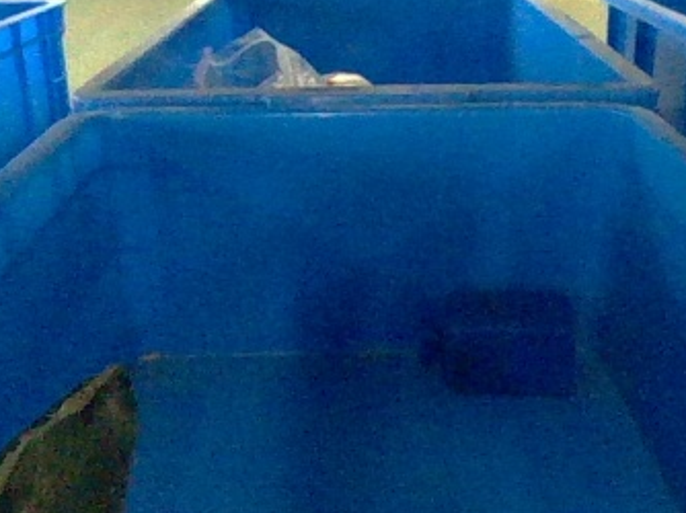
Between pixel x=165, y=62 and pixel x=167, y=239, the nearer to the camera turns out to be pixel x=167, y=239.
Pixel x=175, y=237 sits 48.8 cm from the camera.
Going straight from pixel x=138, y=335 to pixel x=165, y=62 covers 24.0 cm.
